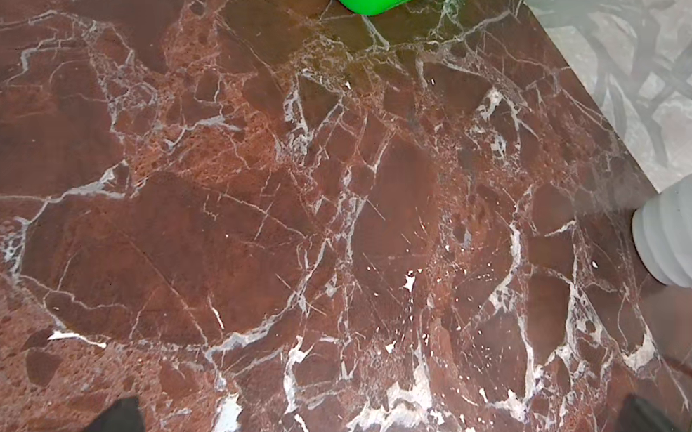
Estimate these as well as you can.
- depth at the spot at [241, 224] (cm): 33.0
- the spot at [659, 152] depth (cm): 62.9
- the spot at [659, 152] to the spot at [241, 224] dist (cm): 59.9
- distance from camera to the spot at [478, 251] (cm): 42.2
- estimated depth of the spot at [227, 65] (cm): 35.7
- range the spot at [197, 324] to the spot at [201, 20] (cm): 20.9
- the spot at [201, 20] depth estimate (cm): 35.7
